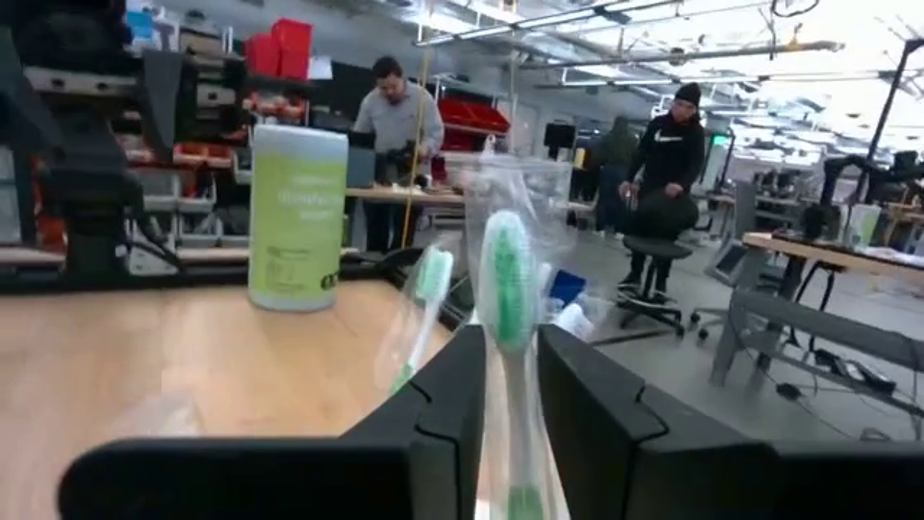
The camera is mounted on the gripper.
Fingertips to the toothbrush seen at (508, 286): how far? 15 millimeters
